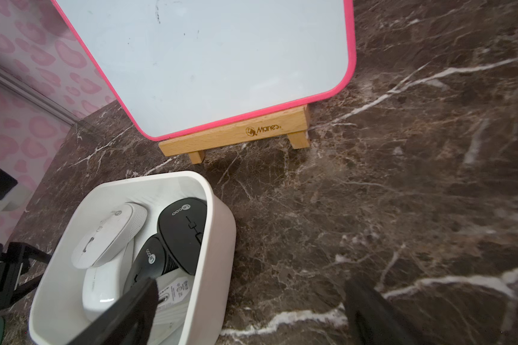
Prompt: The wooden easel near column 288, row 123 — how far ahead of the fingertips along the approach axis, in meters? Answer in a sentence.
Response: The along-axis distance from the fingertips to the wooden easel near column 288, row 123 works out to 0.125 m.

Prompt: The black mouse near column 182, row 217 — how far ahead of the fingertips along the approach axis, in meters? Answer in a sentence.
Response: The along-axis distance from the fingertips to the black mouse near column 182, row 217 works out to 0.109 m.

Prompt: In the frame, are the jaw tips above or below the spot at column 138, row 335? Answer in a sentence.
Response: The jaw tips appear above the spot at column 138, row 335 in the frame.

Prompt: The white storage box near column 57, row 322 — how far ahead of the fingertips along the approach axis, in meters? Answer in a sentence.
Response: The along-axis distance from the fingertips to the white storage box near column 57, row 322 works out to 0.065 m.

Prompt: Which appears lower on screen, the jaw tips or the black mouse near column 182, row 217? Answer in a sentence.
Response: The jaw tips are lower in the camera image.

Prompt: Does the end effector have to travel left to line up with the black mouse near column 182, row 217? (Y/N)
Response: Y

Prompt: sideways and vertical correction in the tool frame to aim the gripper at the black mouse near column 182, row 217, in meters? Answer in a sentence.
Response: To line the gripper up with the black mouse near column 182, row 217 in its own frame, it should move 0.070 m to the left and 0.046 m down.

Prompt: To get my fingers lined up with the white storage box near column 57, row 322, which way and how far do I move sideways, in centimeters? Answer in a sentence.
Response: The horizontal offset in the image from the tool tip to the white storage box near column 57, row 322 is 21.0 cm to the left.

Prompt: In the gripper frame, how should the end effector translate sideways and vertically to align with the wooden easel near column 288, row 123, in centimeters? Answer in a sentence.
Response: In the end effector's frame, pointing the fingers straight at the wooden easel near column 288, row 123 calls for a shift of 3.7 cm to the right and 4.4 cm up.

